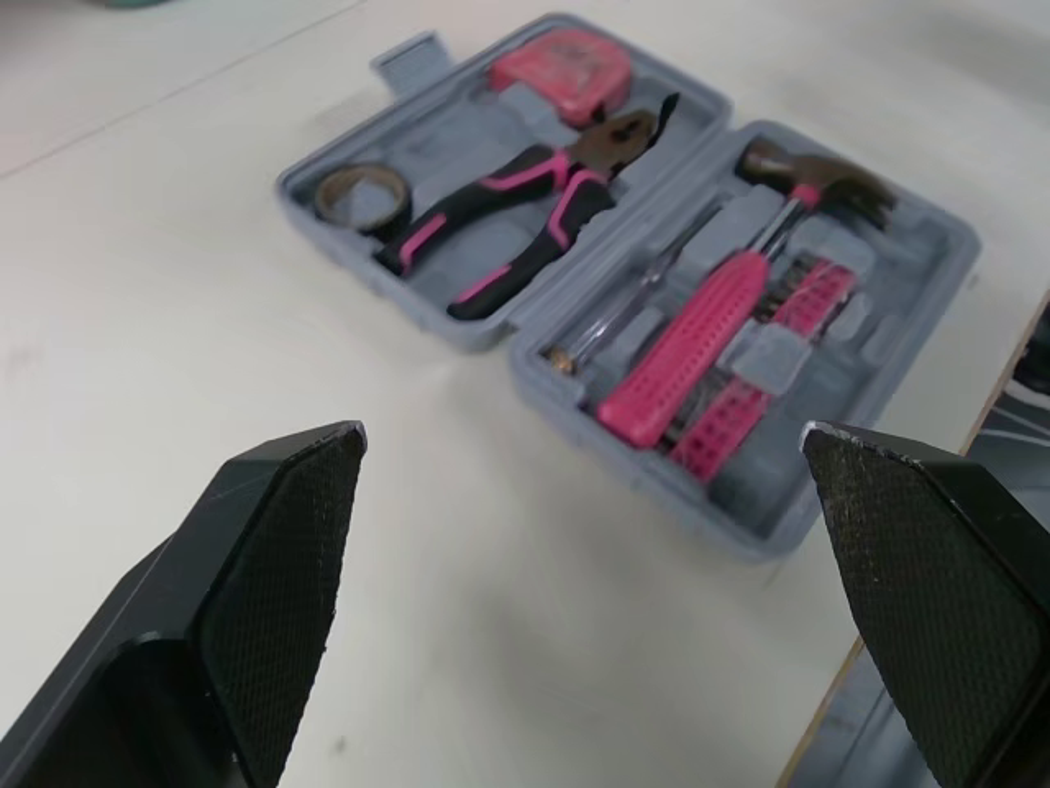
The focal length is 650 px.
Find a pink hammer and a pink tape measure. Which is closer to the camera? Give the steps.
Pink hammer: pixel (739, 311), depth ≈ 25.6 cm
Pink tape measure: pixel (560, 58), depth ≈ 32.6 cm
Compare the depths: 25.6 < 32.6
Closer: pink hammer
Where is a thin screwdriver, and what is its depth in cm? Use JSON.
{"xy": [634, 304], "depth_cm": 26.0}
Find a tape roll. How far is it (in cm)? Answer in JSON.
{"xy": [363, 199], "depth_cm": 28.3}
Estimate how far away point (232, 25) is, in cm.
35.9
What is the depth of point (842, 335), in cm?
25.5
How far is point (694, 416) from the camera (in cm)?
23.1
